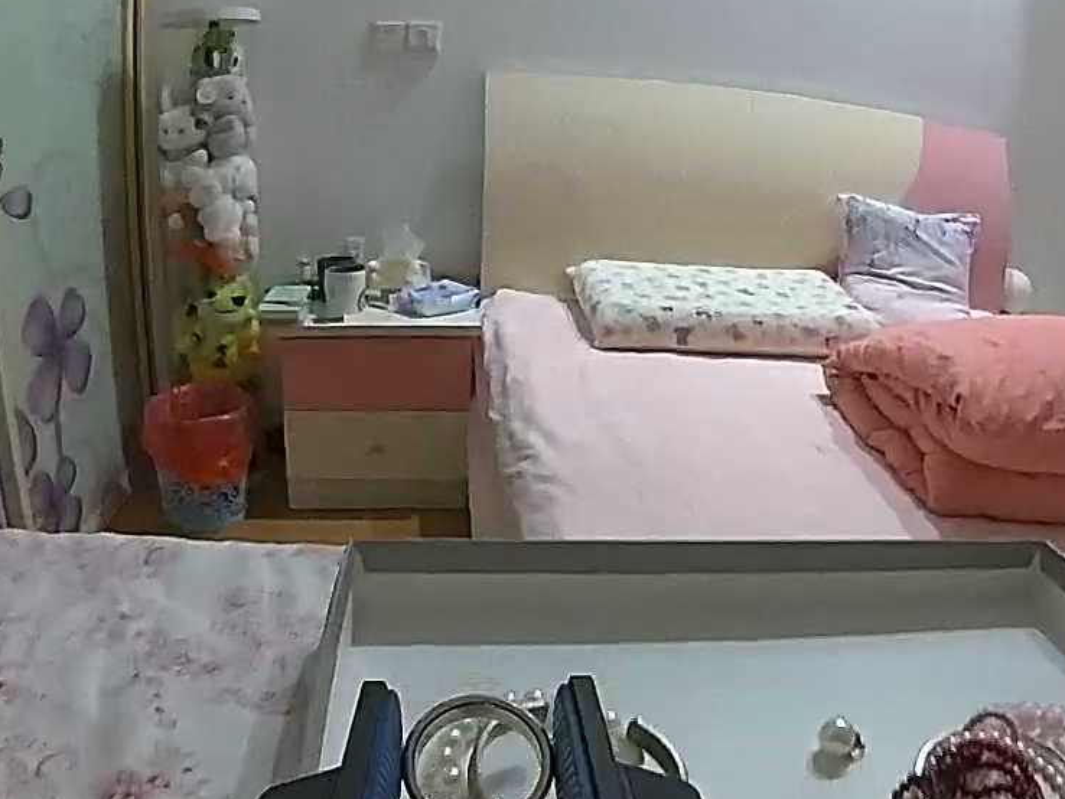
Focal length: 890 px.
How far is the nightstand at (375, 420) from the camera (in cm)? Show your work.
Physical size ≈ 46.2 cm
Opposite edges: (373, 307), (377, 506)
Size in pixels = √((377 - 373)² + (506 - 307)²) = 199 px
Distance = focal length · physical size / size in pixels = 890 · 46.2 / 199 = 206.6 cm
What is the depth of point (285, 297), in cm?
198.8
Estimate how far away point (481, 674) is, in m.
0.323
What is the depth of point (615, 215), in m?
2.105
